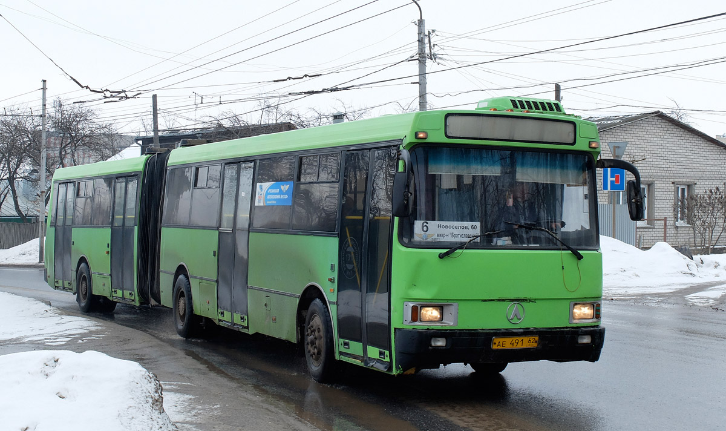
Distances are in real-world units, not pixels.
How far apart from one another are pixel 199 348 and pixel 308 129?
4.08 m

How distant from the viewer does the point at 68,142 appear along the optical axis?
5253cm

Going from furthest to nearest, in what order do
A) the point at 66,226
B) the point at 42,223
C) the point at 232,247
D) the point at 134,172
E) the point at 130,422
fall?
the point at 42,223 → the point at 66,226 → the point at 134,172 → the point at 232,247 → the point at 130,422

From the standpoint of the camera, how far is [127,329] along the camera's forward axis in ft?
42.3

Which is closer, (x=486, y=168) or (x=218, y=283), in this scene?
(x=486, y=168)

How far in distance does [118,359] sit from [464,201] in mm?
3363

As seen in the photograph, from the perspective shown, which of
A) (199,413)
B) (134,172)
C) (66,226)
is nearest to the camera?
(199,413)

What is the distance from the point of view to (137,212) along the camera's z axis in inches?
589

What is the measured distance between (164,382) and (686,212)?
28614mm

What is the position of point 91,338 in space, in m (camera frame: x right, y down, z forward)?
(-4.02, 1.83, 11.87)

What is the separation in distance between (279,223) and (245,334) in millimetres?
3989

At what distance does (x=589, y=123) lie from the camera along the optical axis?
7.94 metres

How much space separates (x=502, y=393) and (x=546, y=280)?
4.41 feet

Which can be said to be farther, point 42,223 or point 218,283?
point 42,223

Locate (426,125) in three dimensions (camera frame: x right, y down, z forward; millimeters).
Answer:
(583, -828, 7379)

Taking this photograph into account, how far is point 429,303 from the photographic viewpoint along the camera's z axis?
23.7ft

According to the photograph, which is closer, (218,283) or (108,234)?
(218,283)

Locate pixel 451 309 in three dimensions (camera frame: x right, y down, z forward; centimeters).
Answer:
(81, 85, 727)

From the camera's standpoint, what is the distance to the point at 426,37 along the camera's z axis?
81.1 ft

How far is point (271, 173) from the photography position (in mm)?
10203

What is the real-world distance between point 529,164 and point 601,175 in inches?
1042

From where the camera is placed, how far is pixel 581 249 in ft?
25.5

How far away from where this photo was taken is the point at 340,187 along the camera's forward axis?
8609mm
